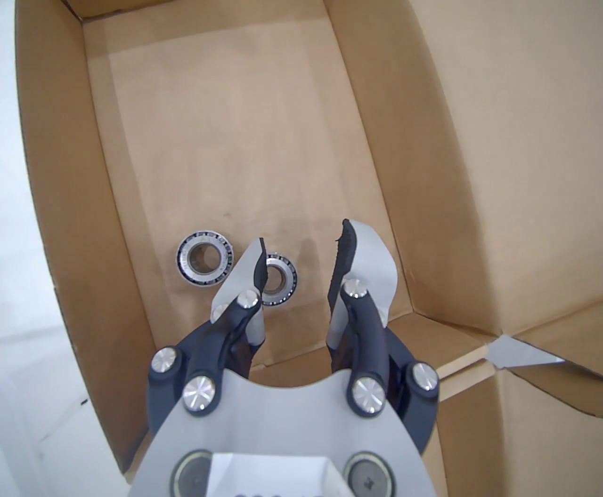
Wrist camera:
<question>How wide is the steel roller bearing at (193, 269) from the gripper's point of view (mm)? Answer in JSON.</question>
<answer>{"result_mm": 37}</answer>
